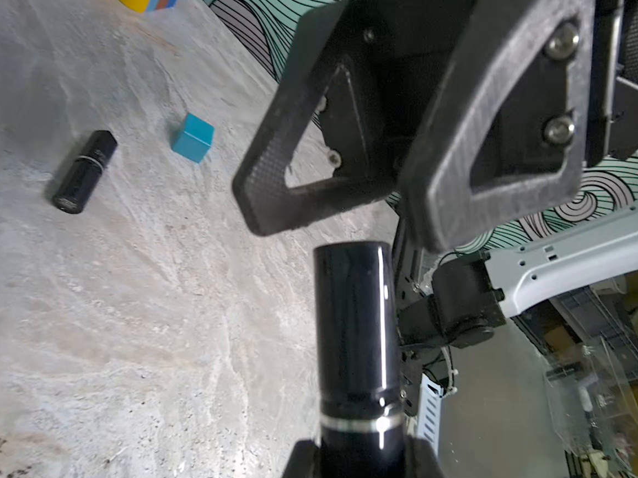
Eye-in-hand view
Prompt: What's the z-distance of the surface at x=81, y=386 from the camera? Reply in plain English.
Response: The depth is 26.3 cm.

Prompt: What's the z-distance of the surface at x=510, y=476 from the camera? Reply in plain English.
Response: The depth is 51.7 cm.

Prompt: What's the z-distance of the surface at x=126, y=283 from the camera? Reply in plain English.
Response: The depth is 31.3 cm.

